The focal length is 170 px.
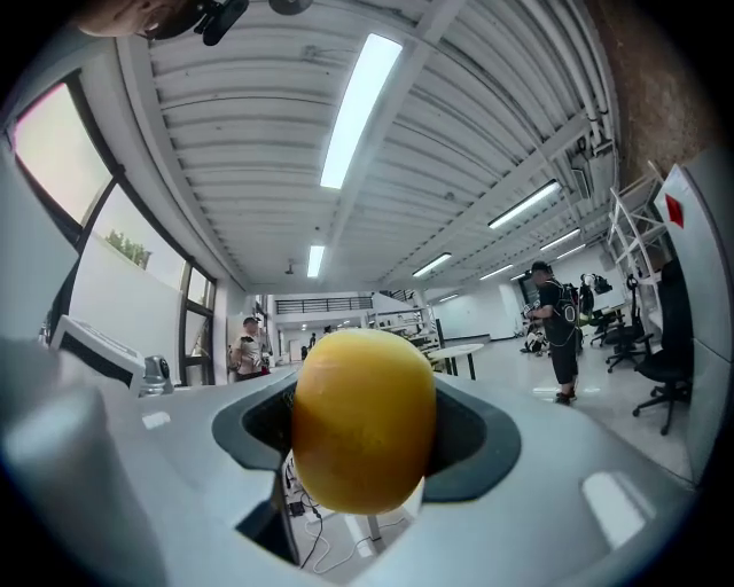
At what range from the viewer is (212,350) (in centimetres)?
214.6

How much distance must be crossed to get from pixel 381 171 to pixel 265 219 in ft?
4.68

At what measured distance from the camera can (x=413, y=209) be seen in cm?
210.3

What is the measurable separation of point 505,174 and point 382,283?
350.3 centimetres

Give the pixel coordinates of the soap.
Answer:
(365, 419)

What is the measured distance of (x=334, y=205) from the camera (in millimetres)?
1859

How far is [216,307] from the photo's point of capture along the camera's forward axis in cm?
237.5

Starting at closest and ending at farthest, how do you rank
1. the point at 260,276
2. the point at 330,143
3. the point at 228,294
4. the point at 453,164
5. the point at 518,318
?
the point at 330,143 → the point at 453,164 → the point at 228,294 → the point at 260,276 → the point at 518,318

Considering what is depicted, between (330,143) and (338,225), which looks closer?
(330,143)

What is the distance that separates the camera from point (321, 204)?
1803mm

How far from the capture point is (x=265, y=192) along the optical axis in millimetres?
1457

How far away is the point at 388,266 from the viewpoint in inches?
153.86

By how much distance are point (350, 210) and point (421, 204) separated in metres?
0.96

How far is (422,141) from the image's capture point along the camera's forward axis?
3.921ft

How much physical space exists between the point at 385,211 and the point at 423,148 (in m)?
0.91

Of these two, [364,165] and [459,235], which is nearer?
[364,165]

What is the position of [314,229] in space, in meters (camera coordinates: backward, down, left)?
(-2.237, -0.809, 0.679)

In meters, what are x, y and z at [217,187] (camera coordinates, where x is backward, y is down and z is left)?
(-1.208, -0.973, 1.405)
